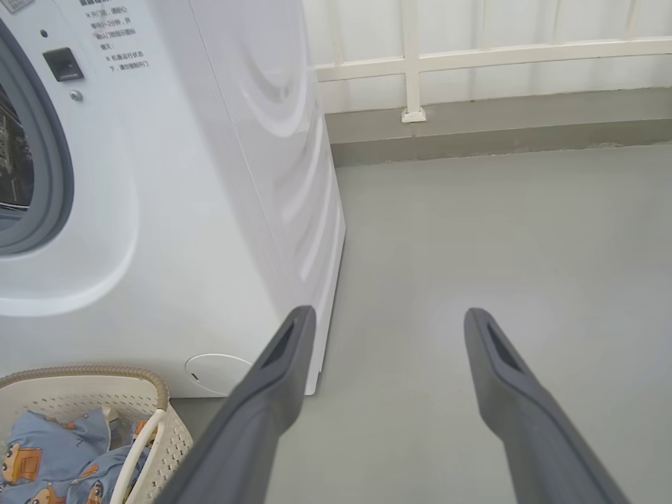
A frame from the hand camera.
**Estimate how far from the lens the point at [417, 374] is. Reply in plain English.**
Roughly 53.1 cm from the viewpoint.

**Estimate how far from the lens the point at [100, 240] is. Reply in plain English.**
Roughly 39.4 cm from the viewpoint.

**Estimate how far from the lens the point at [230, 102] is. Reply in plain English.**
Roughly 32.9 cm from the viewpoint.

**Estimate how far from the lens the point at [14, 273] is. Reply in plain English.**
Roughly 44.8 cm from the viewpoint.

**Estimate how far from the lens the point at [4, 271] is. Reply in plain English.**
Roughly 44.8 cm from the viewpoint.

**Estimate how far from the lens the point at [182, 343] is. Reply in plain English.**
Roughly 46.7 cm from the viewpoint.

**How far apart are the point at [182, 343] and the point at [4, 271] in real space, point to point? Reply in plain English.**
Best guess: 20.6 cm.

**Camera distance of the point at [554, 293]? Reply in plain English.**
The camera is 58.9 cm from the point at [554, 293].

